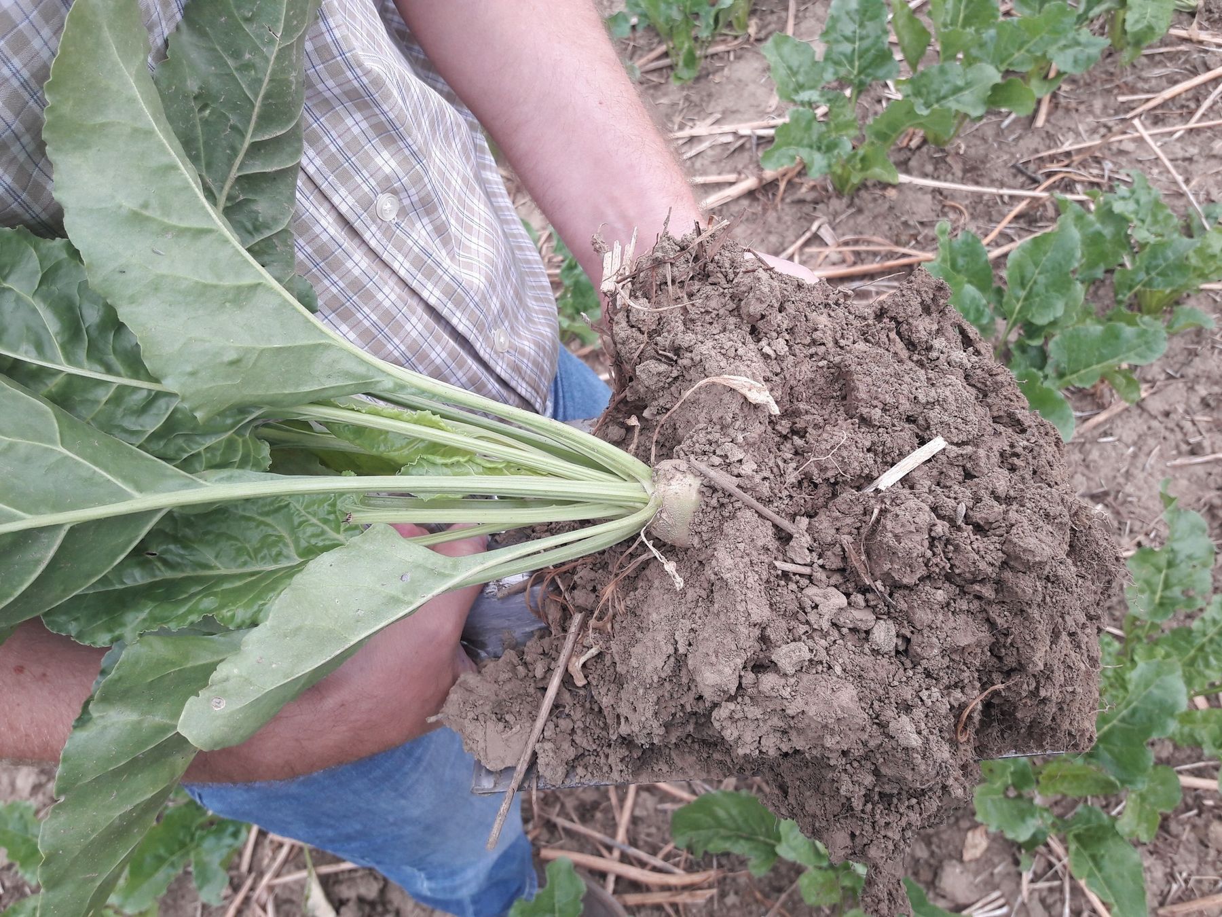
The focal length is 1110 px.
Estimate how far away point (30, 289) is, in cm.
37.7
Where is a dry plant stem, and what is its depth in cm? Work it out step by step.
Position in the image: (537, 727)
Endpoints: (490, 849), (583, 611)
Span in pixels = √((583 - 490)² + (849 - 611)²) = 256 px
Real span ≈ 10.0 cm
Depth = focal length · real span / span in pixels = 1110 · 10.0 / 256 = 43.4 cm
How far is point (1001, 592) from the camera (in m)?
0.403
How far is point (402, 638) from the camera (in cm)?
44.3
